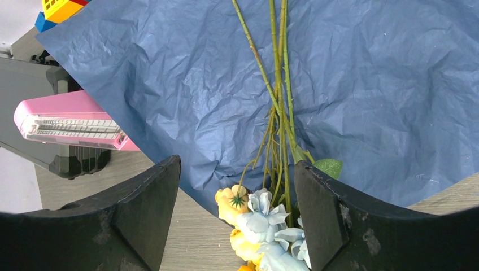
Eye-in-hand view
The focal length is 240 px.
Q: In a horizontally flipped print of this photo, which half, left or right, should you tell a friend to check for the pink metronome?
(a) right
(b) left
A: a
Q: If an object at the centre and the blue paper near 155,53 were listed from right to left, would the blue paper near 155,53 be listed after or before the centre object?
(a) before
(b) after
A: b
